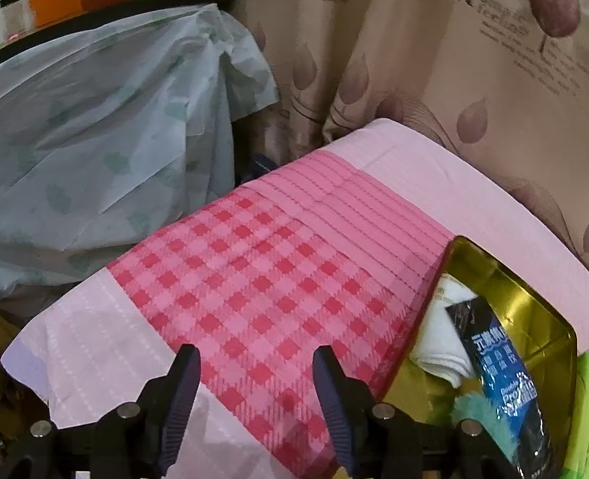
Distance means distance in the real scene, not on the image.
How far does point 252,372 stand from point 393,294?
13.5 cm

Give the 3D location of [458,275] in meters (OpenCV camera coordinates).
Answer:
(0.157, 0.031, 0.261)

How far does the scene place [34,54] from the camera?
0.978 feet

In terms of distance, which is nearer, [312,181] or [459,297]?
[459,297]

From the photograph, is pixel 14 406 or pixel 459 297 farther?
pixel 14 406

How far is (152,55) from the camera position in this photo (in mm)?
489

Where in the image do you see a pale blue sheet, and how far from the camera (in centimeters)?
(60, 164), 46.1 centimeters

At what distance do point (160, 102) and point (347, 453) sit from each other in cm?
66.1

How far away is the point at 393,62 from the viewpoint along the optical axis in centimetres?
43.4

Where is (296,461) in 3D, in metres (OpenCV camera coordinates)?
(0.005, 0.133, 0.151)

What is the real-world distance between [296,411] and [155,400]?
0.411 ft

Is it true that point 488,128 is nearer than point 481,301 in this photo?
No

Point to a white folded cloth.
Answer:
[442, 339]

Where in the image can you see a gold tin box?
[552, 324]

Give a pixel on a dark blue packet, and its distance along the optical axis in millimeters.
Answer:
[505, 374], 162 millimeters

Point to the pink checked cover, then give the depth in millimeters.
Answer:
(251, 274), 239 millimeters

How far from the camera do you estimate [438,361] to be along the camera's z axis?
18.8 cm

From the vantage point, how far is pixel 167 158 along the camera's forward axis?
590 mm

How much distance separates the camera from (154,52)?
48.8 centimetres

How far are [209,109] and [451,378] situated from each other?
0.654 metres

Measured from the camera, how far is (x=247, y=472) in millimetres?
141

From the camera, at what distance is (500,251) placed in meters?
0.318

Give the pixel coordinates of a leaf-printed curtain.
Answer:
(484,49)
